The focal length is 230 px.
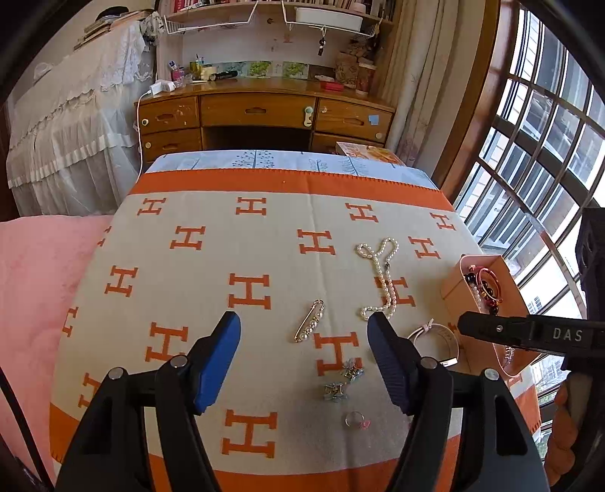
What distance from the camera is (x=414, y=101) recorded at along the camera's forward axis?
0.750 m

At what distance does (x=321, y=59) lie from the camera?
3.291ft

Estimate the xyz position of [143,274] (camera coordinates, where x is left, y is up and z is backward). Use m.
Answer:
(0.198, -0.022, -0.243)

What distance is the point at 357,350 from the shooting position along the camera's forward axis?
0.218 m

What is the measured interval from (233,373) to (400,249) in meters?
0.272

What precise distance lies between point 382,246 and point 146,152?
116.4 cm

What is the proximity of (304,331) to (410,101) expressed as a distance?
1020 millimetres

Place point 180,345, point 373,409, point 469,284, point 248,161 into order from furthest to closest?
point 248,161, point 469,284, point 180,345, point 373,409

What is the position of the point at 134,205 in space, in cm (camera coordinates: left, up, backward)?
(29.1, 9.0, -32.2)

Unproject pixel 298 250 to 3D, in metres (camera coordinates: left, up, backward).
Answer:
(0.003, 0.008, -0.296)

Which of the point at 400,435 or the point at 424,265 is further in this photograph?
the point at 424,265

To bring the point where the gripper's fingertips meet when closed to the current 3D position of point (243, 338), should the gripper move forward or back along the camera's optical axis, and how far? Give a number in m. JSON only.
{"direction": "forward", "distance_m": 0.084}

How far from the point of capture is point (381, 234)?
33.5 centimetres

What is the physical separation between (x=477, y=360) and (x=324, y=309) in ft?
0.660

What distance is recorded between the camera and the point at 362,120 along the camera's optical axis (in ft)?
2.804

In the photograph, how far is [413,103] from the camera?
759 mm

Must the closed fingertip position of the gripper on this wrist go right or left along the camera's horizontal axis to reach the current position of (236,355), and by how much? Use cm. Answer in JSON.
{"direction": "left", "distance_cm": 6.1}

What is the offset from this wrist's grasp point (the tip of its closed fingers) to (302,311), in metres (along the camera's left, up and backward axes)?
(-0.002, -0.023, -0.111)

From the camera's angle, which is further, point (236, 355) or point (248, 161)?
point (248, 161)

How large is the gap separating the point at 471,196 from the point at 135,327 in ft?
3.769

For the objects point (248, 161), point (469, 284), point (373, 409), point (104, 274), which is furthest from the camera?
point (248, 161)

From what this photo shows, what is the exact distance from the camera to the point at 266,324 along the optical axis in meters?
0.227

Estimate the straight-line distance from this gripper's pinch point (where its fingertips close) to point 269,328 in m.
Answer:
0.106

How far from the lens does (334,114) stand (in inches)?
33.04

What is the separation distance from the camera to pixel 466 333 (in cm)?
13.9

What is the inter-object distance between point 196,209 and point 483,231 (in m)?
1.533

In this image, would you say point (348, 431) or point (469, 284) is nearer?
point (348, 431)
